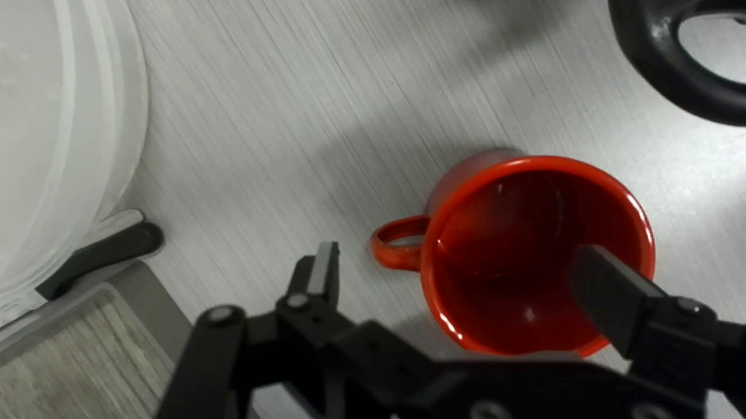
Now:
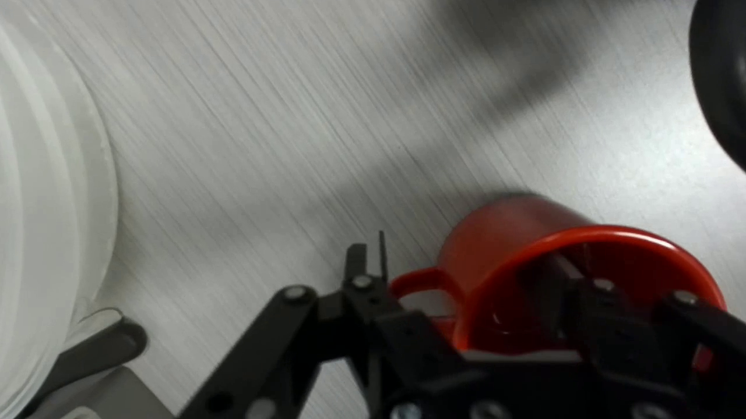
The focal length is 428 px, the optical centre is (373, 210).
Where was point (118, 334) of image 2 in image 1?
[139, 229]
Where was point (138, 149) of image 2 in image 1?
[168, 69]
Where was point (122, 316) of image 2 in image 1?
[144, 217]
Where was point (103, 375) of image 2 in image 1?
[124, 266]
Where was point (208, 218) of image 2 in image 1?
[223, 135]
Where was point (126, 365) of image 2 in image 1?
[143, 260]
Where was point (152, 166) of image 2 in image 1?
[179, 85]
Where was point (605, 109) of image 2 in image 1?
[577, 60]
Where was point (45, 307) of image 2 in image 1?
[85, 178]
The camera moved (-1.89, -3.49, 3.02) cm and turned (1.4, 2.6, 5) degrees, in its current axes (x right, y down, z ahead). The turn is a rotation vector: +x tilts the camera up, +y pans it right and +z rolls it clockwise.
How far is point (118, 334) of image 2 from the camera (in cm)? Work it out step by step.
Match in image 1: (139, 229)
Lens distortion: small
With the camera's turn undone = (139, 229) rotated by (-1.4, -2.6, -5) degrees = (116, 262)
Parallax in y = 262 - 334 = -72 px
Pixels from centre = 262 - 210 = 52 px
Depth = (focal length · move down - pixels from centre · move ahead) / parallax = (428 · (-3.49) - 52 · 3.02) / (-72) = (-1493.72 - 157.04) / (-72) = -1650.76 / (-72) = 22.9 cm
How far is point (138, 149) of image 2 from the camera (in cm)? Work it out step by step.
Match in image 1: (168, 69)
Lens distortion: small
With the camera's turn undone = (168, 69) rotated by (-1.4, -2.6, -5) degrees = (134, 97)
Parallax in y = 97 - 149 = -52 px
Pixels from centre = 97 - 210 = -113 px
Depth = (focal length · move down - pixels from centre · move ahead) / parallax = (428 · (-3.49) - (-113) · 3.02) / (-52) = (-1493.72 - (-341.26)) / (-52) = -1152.46 / (-52) = 22.2 cm
